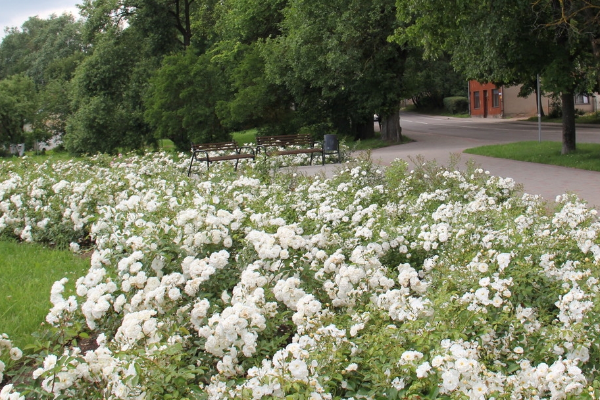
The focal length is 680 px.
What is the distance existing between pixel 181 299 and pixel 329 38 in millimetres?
21805

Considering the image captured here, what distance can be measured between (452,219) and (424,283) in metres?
1.69

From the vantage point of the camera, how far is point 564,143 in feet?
60.3

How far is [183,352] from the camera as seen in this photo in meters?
3.40

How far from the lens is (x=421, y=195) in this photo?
292 inches

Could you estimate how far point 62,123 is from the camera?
176 feet

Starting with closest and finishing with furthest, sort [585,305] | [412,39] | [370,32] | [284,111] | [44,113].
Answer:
[585,305]
[412,39]
[370,32]
[284,111]
[44,113]

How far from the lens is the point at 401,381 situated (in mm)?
2937

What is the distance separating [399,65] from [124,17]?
17.6m

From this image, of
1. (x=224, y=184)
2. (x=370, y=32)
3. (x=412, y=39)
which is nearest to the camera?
(x=224, y=184)

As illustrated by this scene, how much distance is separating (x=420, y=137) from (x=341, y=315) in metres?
29.7

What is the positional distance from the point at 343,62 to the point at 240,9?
291 inches

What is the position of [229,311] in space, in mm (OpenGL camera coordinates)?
(-331, -532, -3346)

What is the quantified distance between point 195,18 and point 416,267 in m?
35.1

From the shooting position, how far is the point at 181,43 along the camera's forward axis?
3946 centimetres

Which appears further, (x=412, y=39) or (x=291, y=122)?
(x=291, y=122)

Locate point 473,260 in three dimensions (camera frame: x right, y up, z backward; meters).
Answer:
(1.09, -0.38, -4.19)

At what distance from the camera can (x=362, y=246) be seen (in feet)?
15.5

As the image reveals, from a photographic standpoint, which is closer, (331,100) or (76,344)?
(76,344)

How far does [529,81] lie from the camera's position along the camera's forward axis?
953 inches

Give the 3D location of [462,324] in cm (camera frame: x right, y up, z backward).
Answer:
(82, -63, -339)

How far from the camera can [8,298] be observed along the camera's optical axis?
592cm
